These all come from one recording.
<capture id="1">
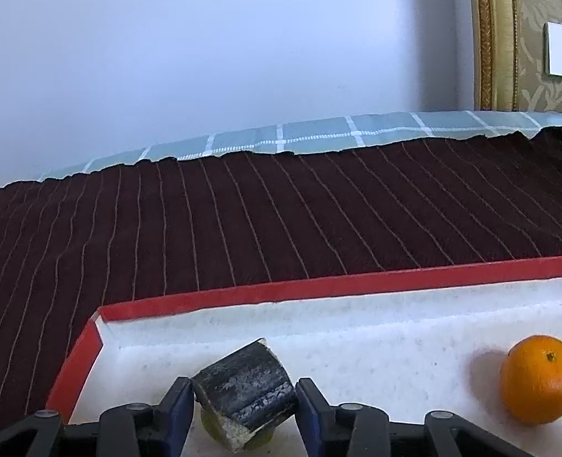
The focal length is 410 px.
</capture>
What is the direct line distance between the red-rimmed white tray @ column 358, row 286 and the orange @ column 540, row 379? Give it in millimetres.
106 millimetres.
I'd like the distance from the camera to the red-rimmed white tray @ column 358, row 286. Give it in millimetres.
214 millimetres.
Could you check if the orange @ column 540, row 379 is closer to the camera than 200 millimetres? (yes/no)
Yes.
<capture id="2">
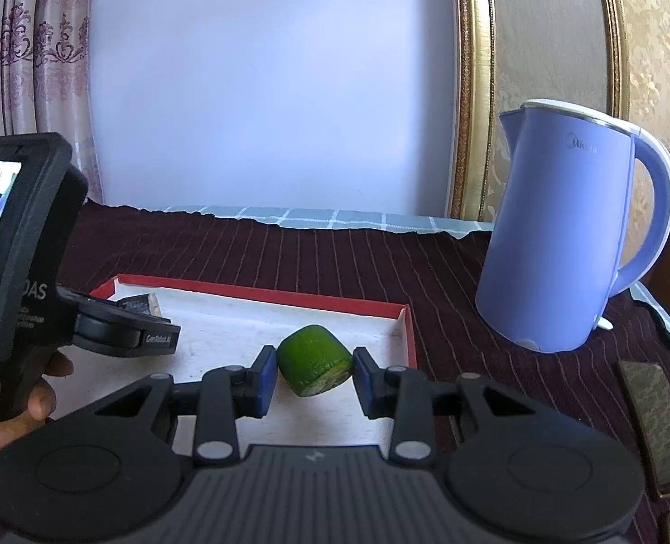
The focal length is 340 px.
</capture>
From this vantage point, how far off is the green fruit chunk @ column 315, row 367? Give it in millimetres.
129 millimetres.
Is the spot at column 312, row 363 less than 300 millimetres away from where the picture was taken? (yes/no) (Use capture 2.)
Yes.
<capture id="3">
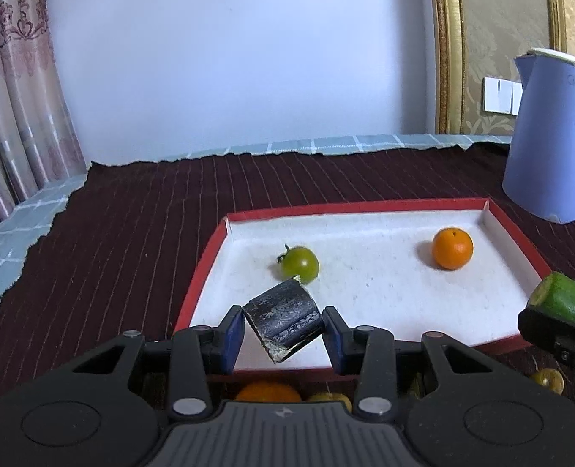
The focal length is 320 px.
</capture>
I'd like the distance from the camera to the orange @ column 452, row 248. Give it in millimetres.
266 millimetres.
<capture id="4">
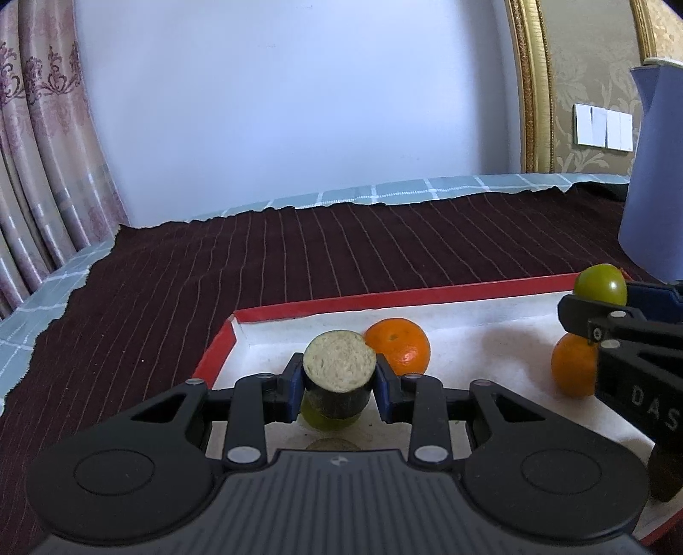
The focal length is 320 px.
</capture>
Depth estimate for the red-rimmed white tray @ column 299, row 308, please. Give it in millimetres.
220 millimetres.
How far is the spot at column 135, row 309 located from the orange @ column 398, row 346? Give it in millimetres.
308 millimetres.
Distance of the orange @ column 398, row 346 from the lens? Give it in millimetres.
179 millimetres.
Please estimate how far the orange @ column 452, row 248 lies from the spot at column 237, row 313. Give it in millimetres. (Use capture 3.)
220 millimetres.
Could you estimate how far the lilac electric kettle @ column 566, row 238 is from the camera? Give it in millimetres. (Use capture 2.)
244 millimetres.
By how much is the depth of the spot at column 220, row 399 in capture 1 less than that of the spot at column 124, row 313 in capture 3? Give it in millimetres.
154 millimetres.
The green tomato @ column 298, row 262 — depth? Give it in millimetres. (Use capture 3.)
277 millimetres.
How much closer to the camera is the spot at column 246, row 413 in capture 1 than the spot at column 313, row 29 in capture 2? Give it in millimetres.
544 millimetres.
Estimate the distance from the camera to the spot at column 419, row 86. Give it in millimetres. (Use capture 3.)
753 millimetres.
